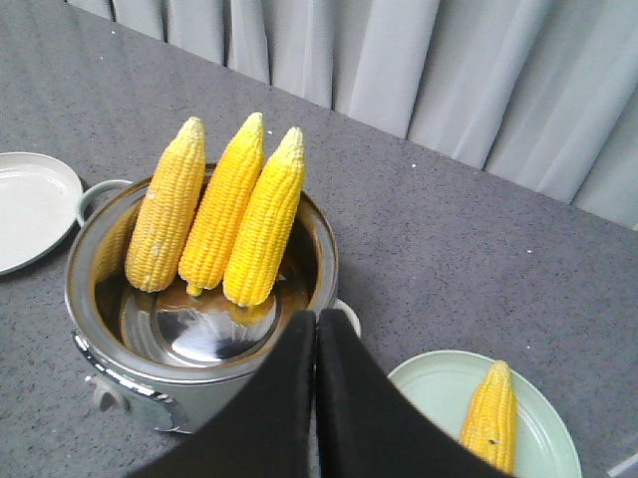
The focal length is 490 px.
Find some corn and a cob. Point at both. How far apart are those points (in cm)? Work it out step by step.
Corn: pixel (166, 211), depth: about 46.1 cm
Cob: pixel (222, 208), depth: about 47.0 cm
Gap across the image: about 5.0 cm
Depth gap = 47.0 - 46.1 = 0.9 cm
Distance = sqrt(gap across the image^2 + depth gap^2) = sqrt(5.0^2 + 0.9^2) = 5.1 cm
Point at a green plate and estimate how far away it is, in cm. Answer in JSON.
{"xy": [440, 380], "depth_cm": 50.7}
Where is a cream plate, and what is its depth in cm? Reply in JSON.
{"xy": [41, 189], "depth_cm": 63.9}
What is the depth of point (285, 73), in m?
0.81
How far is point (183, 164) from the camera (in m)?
0.45
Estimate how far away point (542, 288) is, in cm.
60.7
